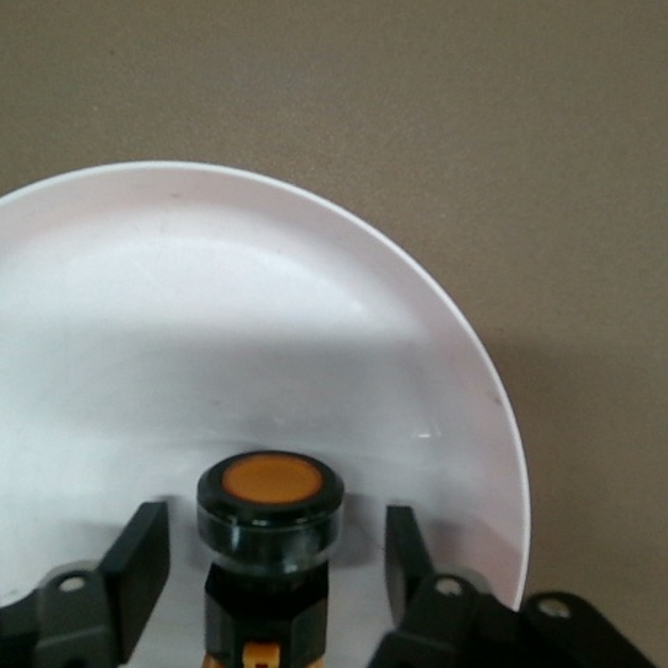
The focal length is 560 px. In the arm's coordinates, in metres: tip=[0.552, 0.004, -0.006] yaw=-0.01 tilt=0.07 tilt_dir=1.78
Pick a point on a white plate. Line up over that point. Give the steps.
White plate: pixel (141, 313)
Where the gripper would land: (279, 533)
Error right in the image ≈ -0.037 m
Error up in the image ≈ 0.066 m
Image right, in the arm's axes = (cos(yaw), sin(yaw)) = (cos(-0.01), sin(-0.01)) = (1.000, -0.010)
Image up, in the arm's axes = (-sin(yaw), cos(yaw)) = (0.010, 1.000)
Move = error right × image right + error up × image up = -0.037 × (1.000, -0.010) + 0.066 × (0.010, 1.000) = (-0.036, 0.066) m
Goal = tip + move = (0.552, 0.004) + (-0.036, 0.066) = (0.516, 0.070) m
Distance to move = √((-0.036)² + 0.066²) = 0.075 m
Lined up to begin with (within 0.02 m)? 0.075 ≥ 0.02, so no
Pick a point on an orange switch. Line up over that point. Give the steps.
Orange switch: pixel (271, 509)
Where the gripper would land: (279, 533)
Error right in the image ≈ 0.001 m
Error up in the image ≈ 0.022 m
Image right, in the arm's axes = (cos(yaw), sin(yaw)) = (cos(-0.01), sin(-0.01)) = (1.000, -0.010)
Image up, in the arm's axes = (-sin(yaw), cos(yaw)) = (0.010, 1.000)
Move = error right × image right + error up × image up = 0.001 × (1.000, -0.010) + 0.022 × (0.010, 1.000) = (0.001, 0.022) m
Goal = tip + move = (0.552, 0.004) + (0.001, 0.022) = (0.553, 0.026) m
Distance to move = √(0.001² + 0.022²) = 0.022 m
Lined up to begin with (within 0.02 m)? 0.022 ≥ 0.02, so no
